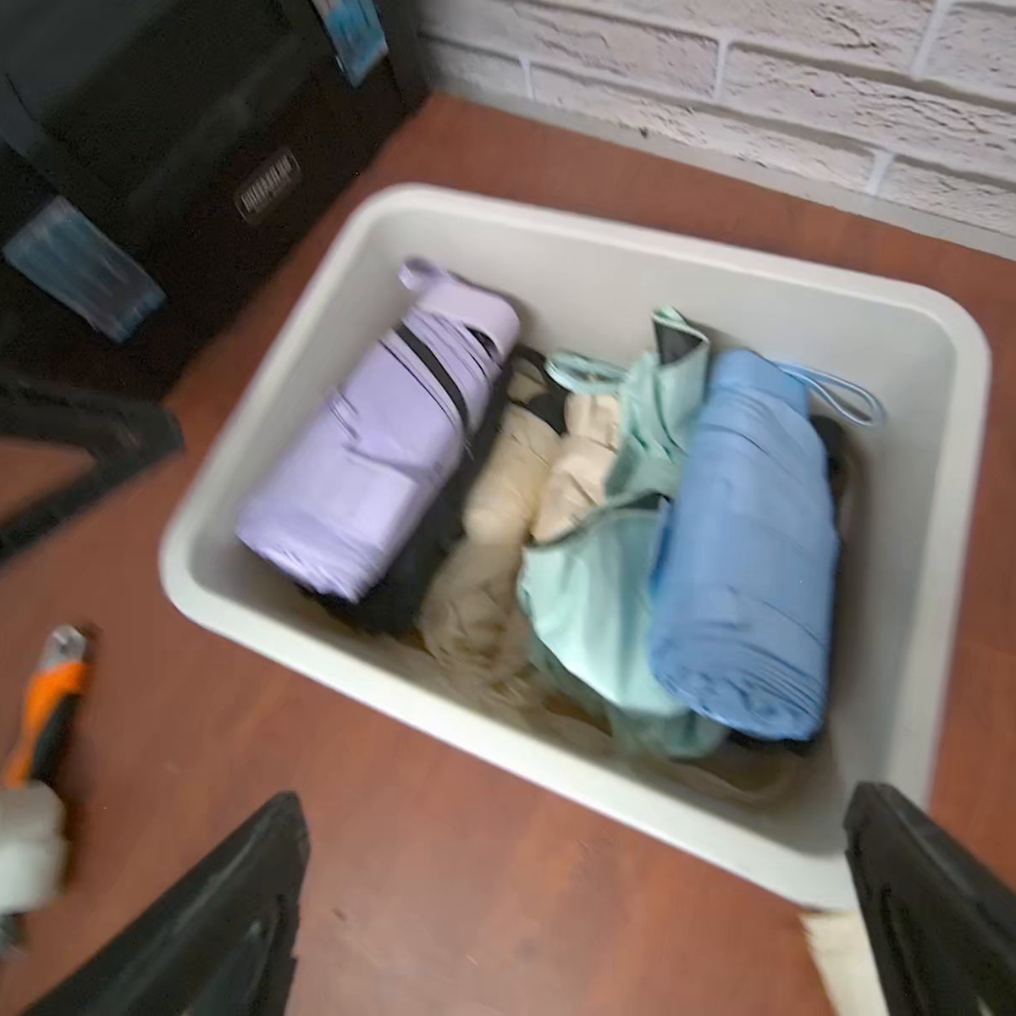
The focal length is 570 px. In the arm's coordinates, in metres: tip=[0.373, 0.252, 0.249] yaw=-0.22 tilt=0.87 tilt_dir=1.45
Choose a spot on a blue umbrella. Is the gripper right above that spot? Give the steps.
Blue umbrella: at (748, 543)
Going straight down, the gripper lands at: (628, 794)
Error right in the picture ≈ 0.045 m
Error up in the picture ≈ 0.079 m
Picture right, in the arm's axes = (cos(yaw), sin(yaw)) = (cos(-0.22), sin(-0.22)) = (0.976, -0.218)
Picture up, in the arm's axes = (-sin(yaw), cos(yaw)) = (0.218, 0.976)
Move = error right × picture right + error up × picture up = 0.045 × (0.976, -0.218) + 0.079 × (0.218, 0.976) = (0.061, 0.067) m
Target = tip + move = (0.373, 0.252) + (0.061, 0.067) = (0.434, 0.319) m
Length of the move = √(0.061² + 0.067²) = 0.091 m
Lined up (within 0.02 m)? 0.091 ≥ 0.02, so no
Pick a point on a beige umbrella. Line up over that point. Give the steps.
Beige umbrella: at (505, 503)
Going straight down, the gripper lands at: (628, 794)
Error right in the picture ≈ -0.071 m
Error up in the picture ≈ 0.132 m
Picture right, in the arm's axes = (cos(yaw), sin(yaw)) = (cos(-0.22), sin(-0.22)) = (0.976, -0.218)
Picture up, in the arm's axes = (-sin(yaw), cos(yaw)) = (0.218, 0.976)
Move = error right × picture right + error up × picture up = -0.071 × (0.976, -0.218) + 0.132 × (0.218, 0.976) = (-0.041, 0.144) m
Target = tip + move = (0.373, 0.252) + (-0.041, 0.144) = (0.332, 0.396) m
Length of the move = √((-0.041)² + 0.144²) = 0.150 m
Lined up before moving (within 0.02 m)? 0.150 ≥ 0.02, so no
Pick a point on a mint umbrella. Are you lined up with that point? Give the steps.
Mint umbrella: at (593, 588)
Going straight down, the gripper lands at: (628, 794)
Error right in the picture ≈ -0.014 m
Error up in the picture ≈ 0.066 m
Picture right, in the arm's axes = (cos(yaw), sin(yaw)) = (cos(-0.22), sin(-0.22)) = (0.976, -0.218)
Picture up, in the arm's axes = (-sin(yaw), cos(yaw)) = (0.218, 0.976)
Move = error right × picture right + error up × picture up = -0.014 × (0.976, -0.218) + 0.066 × (0.218, 0.976) = (0.001, 0.067) m
Target = tip + move = (0.373, 0.252) + (0.001, 0.067) = (0.374, 0.319) m
Length of the move = √(0.001² + 0.067²) = 0.067 m
Lined up (within 0.02 m)? 0.067 ≥ 0.02, so no
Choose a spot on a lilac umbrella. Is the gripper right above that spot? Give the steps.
Lilac umbrella: at (382, 450)
Going straight down, the gripper lands at: (628, 794)
Error right in the picture ≈ -0.109 m
Error up in the picture ≈ 0.127 m
Picture right, in the arm's axes = (cos(yaw), sin(yaw)) = (cos(-0.22), sin(-0.22)) = (0.976, -0.218)
Picture up, in the arm's axes = (-sin(yaw), cos(yaw)) = (0.218, 0.976)
Move = error right × picture right + error up × picture up = -0.109 × (0.976, -0.218) + 0.127 × (0.218, 0.976) = (-0.079, 0.148) m
Target = tip + move = (0.373, 0.252) + (-0.079, 0.148) = (0.294, 0.400) m
Length of the move = √((-0.079)² + 0.148²) = 0.168 m
Lined up (within 0.02 m)? 0.168 ≥ 0.02, so no
